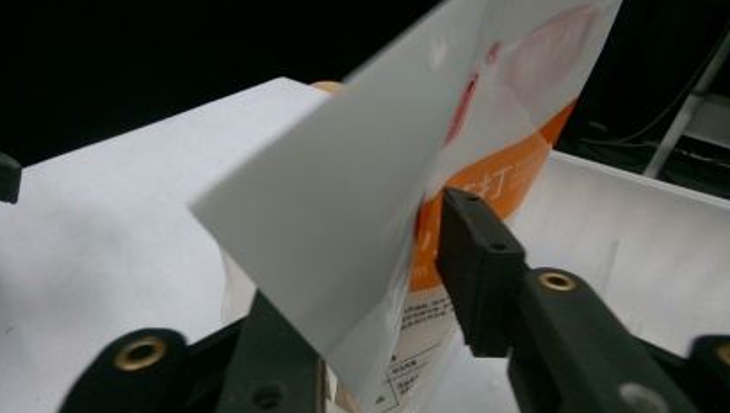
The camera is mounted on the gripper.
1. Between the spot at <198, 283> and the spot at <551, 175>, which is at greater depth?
Of the spot at <198, 283> and the spot at <551, 175>, the one with the larger depth is the spot at <198, 283>.
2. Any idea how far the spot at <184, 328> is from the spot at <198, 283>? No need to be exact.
The 3D distance between the spot at <184, 328> and the spot at <198, 283> comes to 3 cm.
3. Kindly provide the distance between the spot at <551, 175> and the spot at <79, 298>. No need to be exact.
The segment joining the spot at <551, 175> and the spot at <79, 298> has a length of 27 cm.
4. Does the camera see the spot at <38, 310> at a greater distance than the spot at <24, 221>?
no
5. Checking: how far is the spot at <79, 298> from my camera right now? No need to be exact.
In camera coordinates, the spot at <79, 298> has a depth of 23 cm.
